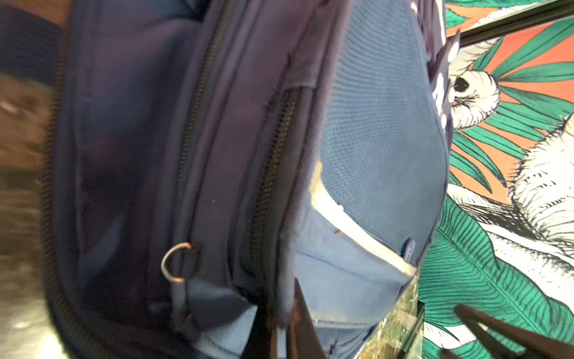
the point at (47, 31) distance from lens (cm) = 6.4
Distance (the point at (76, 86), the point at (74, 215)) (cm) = 4.4
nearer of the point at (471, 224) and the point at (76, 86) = point at (76, 86)
